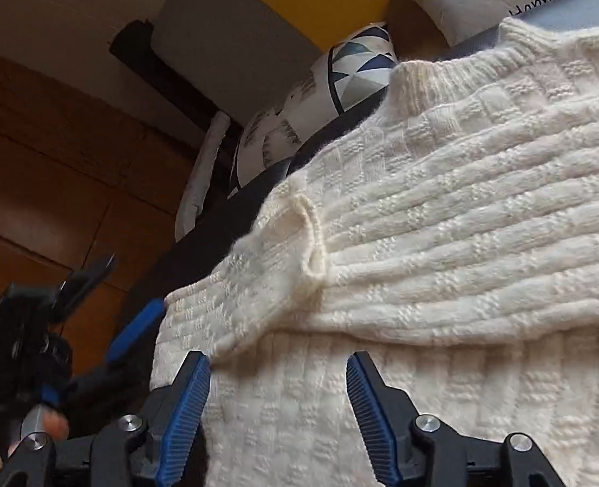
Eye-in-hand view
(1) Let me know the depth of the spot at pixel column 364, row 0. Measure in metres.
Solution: 0.593 metres.
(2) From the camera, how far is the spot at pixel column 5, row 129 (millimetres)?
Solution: 898 millimetres.
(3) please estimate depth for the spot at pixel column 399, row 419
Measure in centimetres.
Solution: 7.8 centimetres.
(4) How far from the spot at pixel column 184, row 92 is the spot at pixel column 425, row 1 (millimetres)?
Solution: 777 millimetres.
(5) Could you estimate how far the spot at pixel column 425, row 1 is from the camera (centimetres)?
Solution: 46.5 centimetres.
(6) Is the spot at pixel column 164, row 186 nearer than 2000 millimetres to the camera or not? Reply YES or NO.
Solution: YES.
